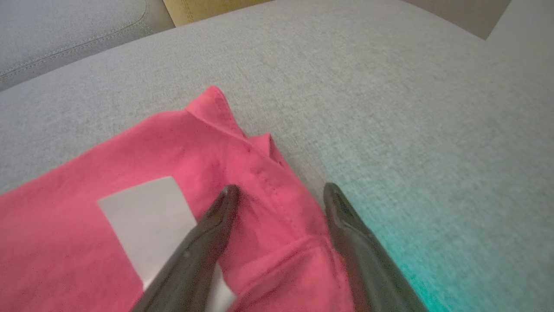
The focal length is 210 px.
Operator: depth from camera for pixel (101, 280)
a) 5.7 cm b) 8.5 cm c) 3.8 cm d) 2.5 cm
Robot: b
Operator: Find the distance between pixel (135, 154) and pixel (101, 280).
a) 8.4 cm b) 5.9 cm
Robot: b
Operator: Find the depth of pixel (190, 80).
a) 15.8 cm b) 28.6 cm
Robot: a
